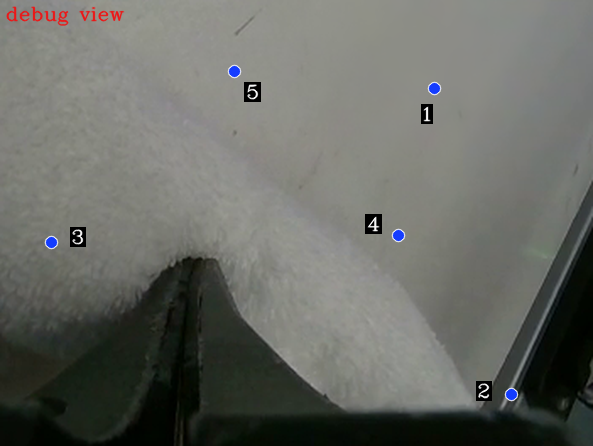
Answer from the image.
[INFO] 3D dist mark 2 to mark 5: 11.1 inches
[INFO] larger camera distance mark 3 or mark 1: Mark 1
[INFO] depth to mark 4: 10.9 inches
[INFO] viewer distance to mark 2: 15.4 inches
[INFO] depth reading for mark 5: 7.4 inches
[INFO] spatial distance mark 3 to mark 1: 7.9 inches
